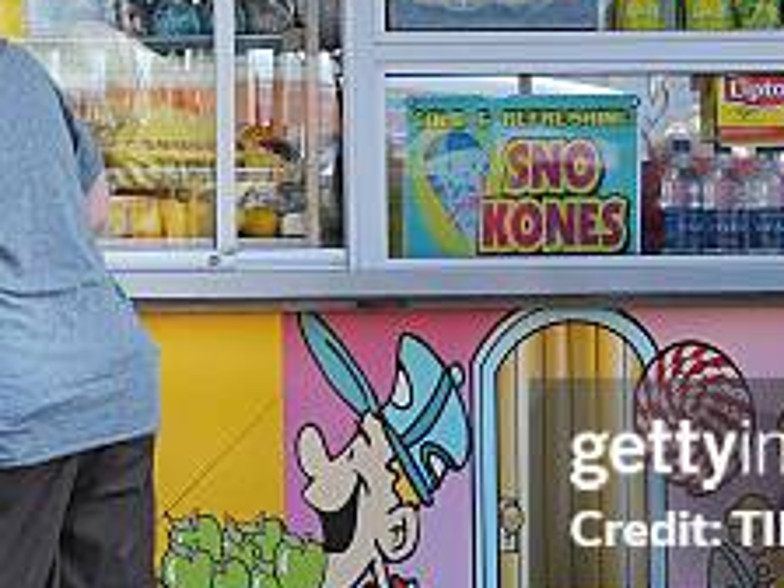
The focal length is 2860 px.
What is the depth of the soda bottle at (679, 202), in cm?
561.7
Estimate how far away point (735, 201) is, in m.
5.625
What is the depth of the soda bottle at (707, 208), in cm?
562.5
